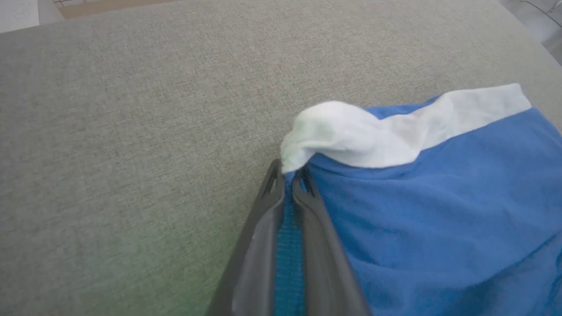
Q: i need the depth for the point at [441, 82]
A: About 18.5 centimetres
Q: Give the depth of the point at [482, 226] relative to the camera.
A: About 11.6 centimetres
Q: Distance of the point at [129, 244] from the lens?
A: About 9.3 centimetres
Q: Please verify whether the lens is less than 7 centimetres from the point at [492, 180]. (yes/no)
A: No
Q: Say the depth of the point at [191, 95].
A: About 13.1 centimetres
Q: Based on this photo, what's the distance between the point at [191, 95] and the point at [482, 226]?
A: About 18.7 centimetres
